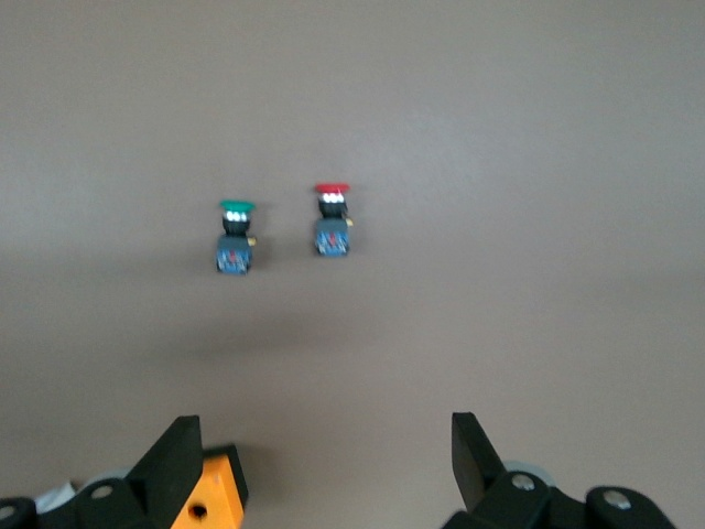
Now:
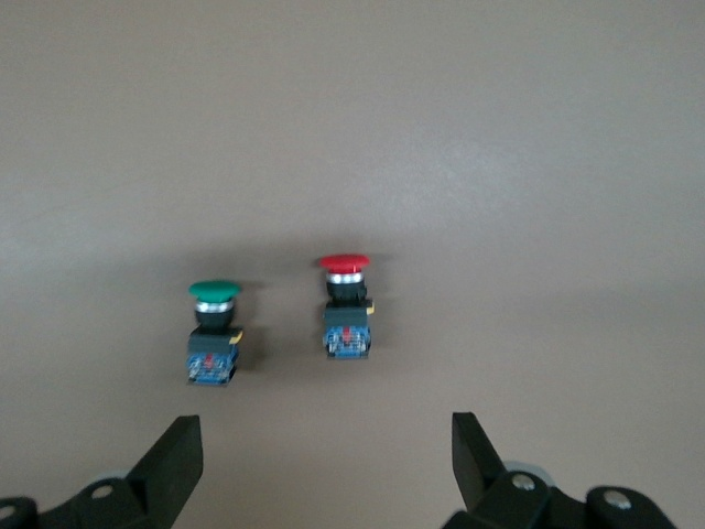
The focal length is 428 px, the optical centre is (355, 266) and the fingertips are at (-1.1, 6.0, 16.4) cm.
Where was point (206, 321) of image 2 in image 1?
[231, 227]
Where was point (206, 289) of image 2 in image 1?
[231, 204]
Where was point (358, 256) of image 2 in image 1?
[342, 184]
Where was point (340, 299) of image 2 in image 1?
[328, 214]
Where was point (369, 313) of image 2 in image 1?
[349, 225]
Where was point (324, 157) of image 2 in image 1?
[319, 111]
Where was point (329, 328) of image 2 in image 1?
[320, 233]
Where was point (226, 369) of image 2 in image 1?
[244, 263]
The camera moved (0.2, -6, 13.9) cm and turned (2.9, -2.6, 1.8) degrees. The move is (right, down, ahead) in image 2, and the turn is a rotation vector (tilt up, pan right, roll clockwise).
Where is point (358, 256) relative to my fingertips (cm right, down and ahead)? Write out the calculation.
In image 1: (342, 184)
Lens distortion: small
With the camera's turn undone = (342, 184) rotated by (-2.9, 2.6, -1.8) degrees = (359, 206)
Disparity in y = 206 - 256 = -50 px
Pixels from centre = 206 - 266 = -60 px
Depth = (focal length * move down - pixels from centre * move ahead) / disparity = (428 * (-6) - (-60) * 13.9) / (-50) = (-2568 - (-834)) / (-50) = -1734 / (-50) = 34.7 cm
Right of the camera = (x - centre x) * depth / focal length = (358 - 355) * 34.7 / 428 = 0.2 cm
Down from the camera = (y - centre y) * depth / focal length = (256 - 266) * 34.7 / 428 = -0.8 cm
Offset = (right, down, depth) - fingertips = (0.2, -0.8, 34.7) - (-1.1, 6.0, 16.4) = (1.3, -6.8, 18.3) cm
Is that point where the fingertips would close? no
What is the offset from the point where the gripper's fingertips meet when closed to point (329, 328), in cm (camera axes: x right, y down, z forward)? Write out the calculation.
In image 1: (320, 233)
Lens distortion: small
With the camera's turn undone = (320, 233) rotated by (-2.9, 2.6, -1.8) degrees = (339, 256)
Disparity in y = 256 - 328 = -72 px
Pixels from centre = 256 - 266 = -10 px
Depth = (focal length * move down - pixels from centre * move ahead) / disparity = (428 * (-6) - (-10) * 13.9) / (-72) = (-2568 - (-139)) / (-72) = -2429 / (-72) = 33.7 cm
Right of the camera = (x - centre x) * depth / focal length = (329 - 355) * 33.7 / 428 = -2.0 cm
Down from the camera = (y - centre y) * depth / focal length = (328 - 266) * 33.7 / 428 = 4.9 cm
Offset = (right, down, depth) - fingertips = (-2.0, 4.9, 33.7) - (-1.1, 6.0, 16.4) = (-0.9, -1.1, 17.3) cm
Is that point where the fingertips would close? no
